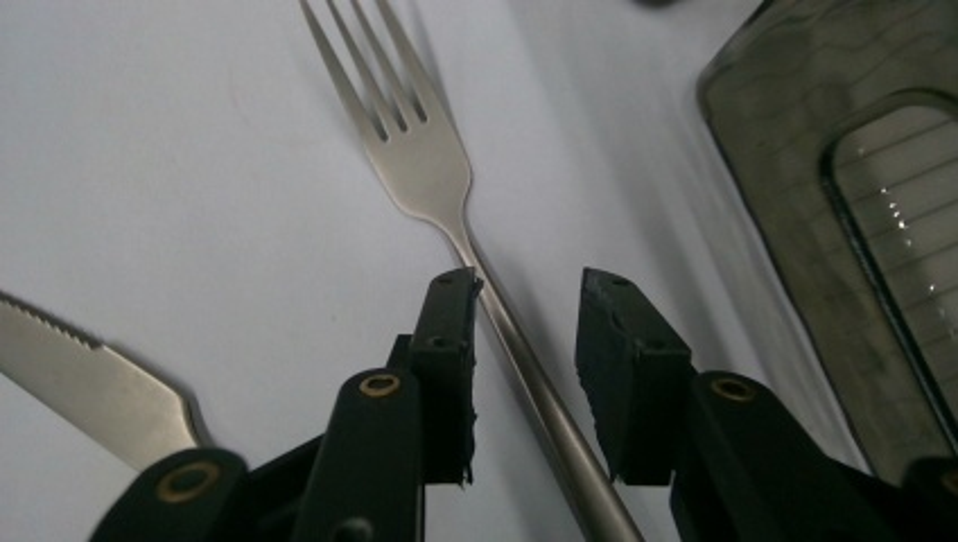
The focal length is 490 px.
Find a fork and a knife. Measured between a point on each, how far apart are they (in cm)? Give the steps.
Fork: at (407, 129), depth: about 13.1 cm
Knife: at (107, 396), depth: about 12.3 cm
Difference in the image plane: about 10.2 cm
Depth difference = 13.1 - 12.3 = 0.8 cm
Straight-line distance = sqrt(difference in the image plane^2 + depth difference^2) = sqrt(10.2^2 + 0.8^2) = 10.2 cm
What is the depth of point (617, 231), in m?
0.129
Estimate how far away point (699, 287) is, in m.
0.127
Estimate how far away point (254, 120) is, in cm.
13.1
